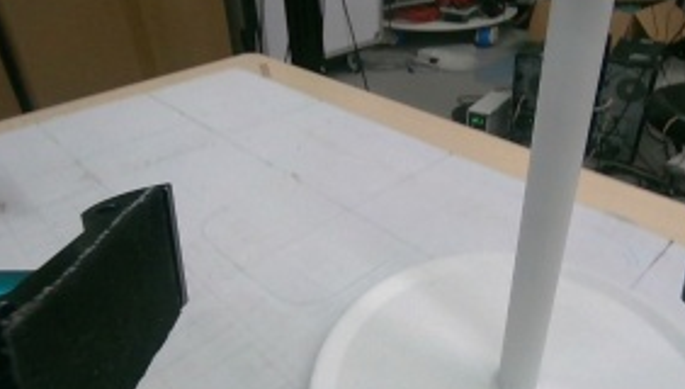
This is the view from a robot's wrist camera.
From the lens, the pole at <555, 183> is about 18.1 cm away.
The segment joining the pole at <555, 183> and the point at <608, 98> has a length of 152.0 cm.
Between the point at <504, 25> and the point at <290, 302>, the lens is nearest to the point at <290, 302>.
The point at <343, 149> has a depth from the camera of 50.4 cm.
